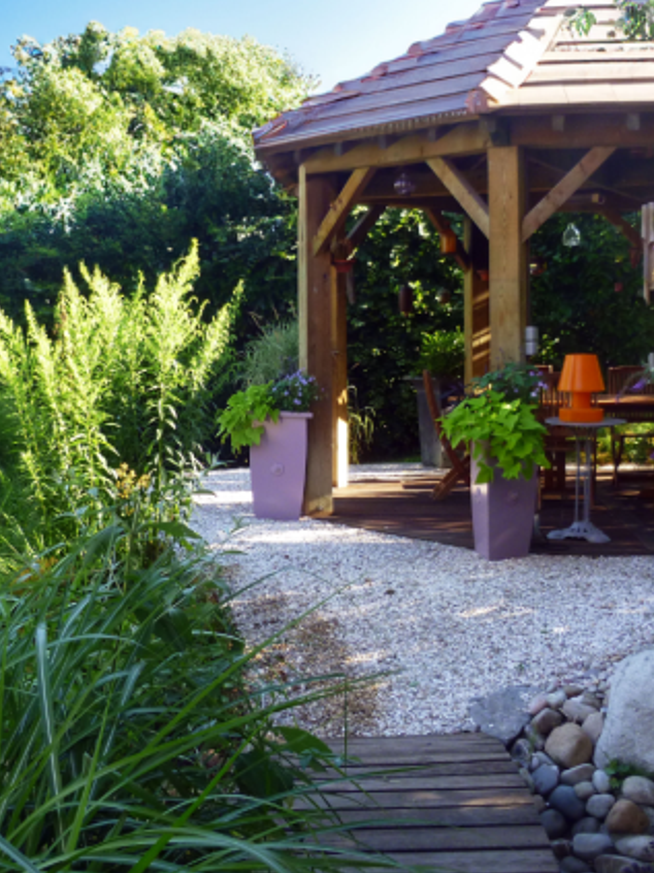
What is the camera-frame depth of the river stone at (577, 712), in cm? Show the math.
Edges: (567, 699), (598, 714)
Real span across the line of sight ~ 11.5 cm
Span in the image = sqrt((598 - 567)**2 + (714 - 699)**2) = 34 px
Focal length ~ 990 px
Distance = focal length * real span / span in the image = 990 * 11.5 / 34 = 334.9 cm
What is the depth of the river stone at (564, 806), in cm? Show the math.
Edges: (553, 790), (583, 816)
Real span across the line of sight ~ 10.9 cm
Span in the image = sqrt((583 - 553)**2 + (816 - 790)**2) = 40 px
Distance = focal length * real span / span in the image = 990 * 10.9 / 40 = 269.8 cm
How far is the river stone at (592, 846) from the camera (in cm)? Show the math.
Edges: (571, 846), (613, 846)
Real span across the line of sight ~ 10.5 cm
Span in the image = 613 - 571 = 42 px
Distance = focal length * real span / span in the image = 990 * 10.5 / 42 = 247.5 cm
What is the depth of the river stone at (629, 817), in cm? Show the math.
Edges: (604, 819), (649, 819)
Real span across the line of sight ~ 11.5 cm
Span in the image = 649 - 604 = 45 px
Distance = focal length * real span / span in the image = 990 * 11.5 / 45 = 253.0 cm
